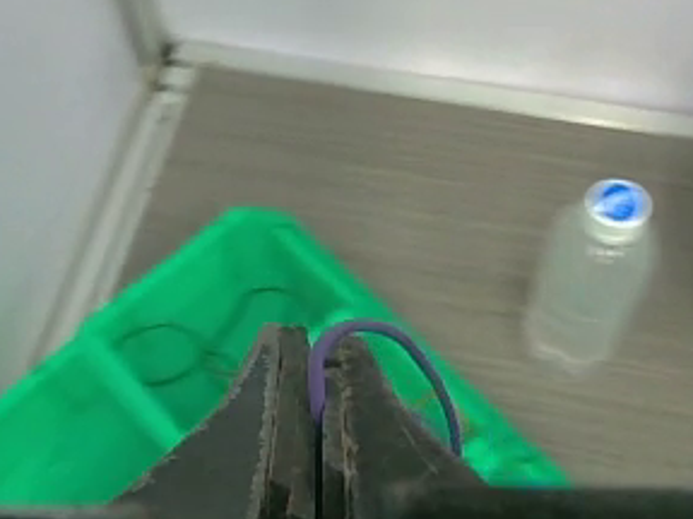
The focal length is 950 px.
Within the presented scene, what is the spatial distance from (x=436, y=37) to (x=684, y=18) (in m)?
0.199

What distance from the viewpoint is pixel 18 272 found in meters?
0.724

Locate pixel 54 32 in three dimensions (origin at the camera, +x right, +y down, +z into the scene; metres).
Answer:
(-0.223, -0.173, 0.711)

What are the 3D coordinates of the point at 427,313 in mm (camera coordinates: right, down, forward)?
(60, 40, 710)

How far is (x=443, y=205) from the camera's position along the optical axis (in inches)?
29.71

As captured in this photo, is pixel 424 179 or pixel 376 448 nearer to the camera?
pixel 376 448

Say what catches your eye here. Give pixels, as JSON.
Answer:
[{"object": "purple cable", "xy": [376, 327]}]

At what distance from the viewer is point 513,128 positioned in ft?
2.579

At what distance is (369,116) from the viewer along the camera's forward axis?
2.622ft

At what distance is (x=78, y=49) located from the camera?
29.73 inches

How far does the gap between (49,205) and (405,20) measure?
329 mm

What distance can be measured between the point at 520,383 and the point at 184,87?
39.2 centimetres

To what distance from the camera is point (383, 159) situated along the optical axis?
0.778m

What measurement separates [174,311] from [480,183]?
264 millimetres

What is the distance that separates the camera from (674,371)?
678mm

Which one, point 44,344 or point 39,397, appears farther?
point 44,344

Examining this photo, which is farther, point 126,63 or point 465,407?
point 126,63

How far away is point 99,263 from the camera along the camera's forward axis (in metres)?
0.773
